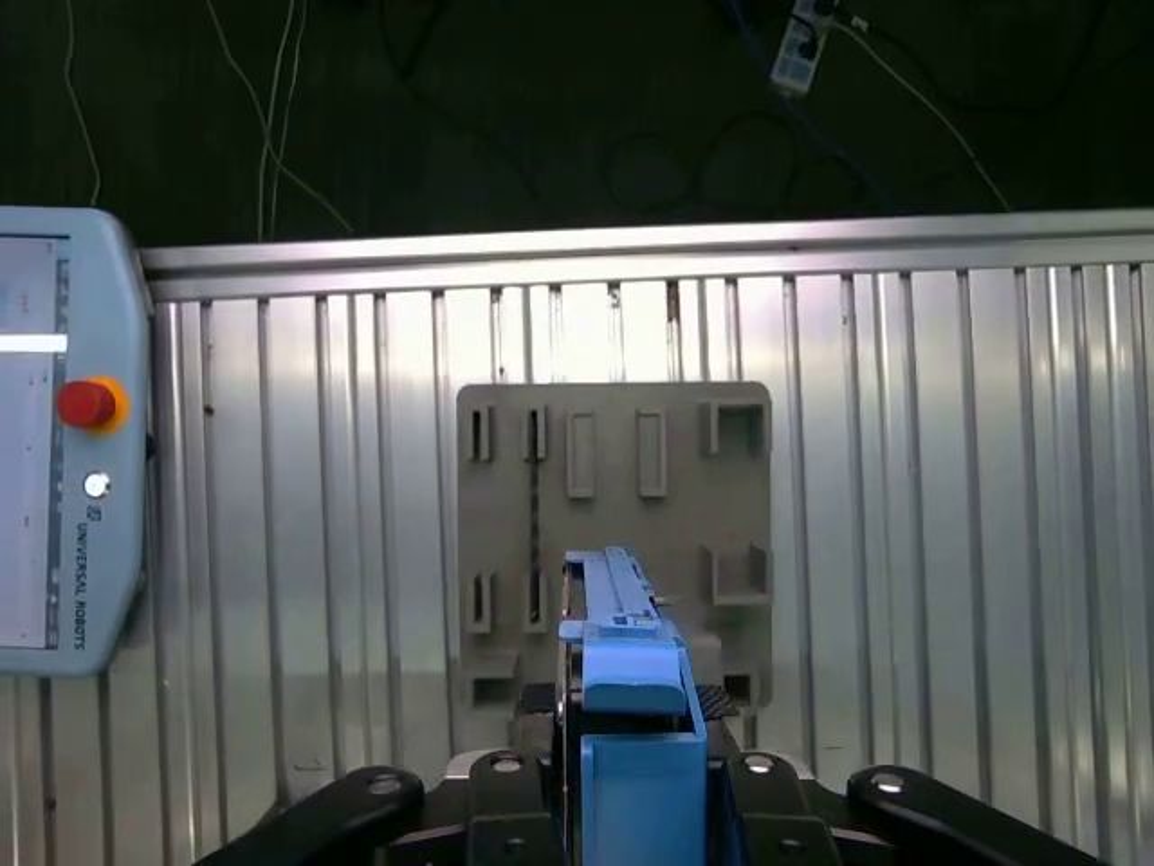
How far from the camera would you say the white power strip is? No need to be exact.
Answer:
about 1323 mm
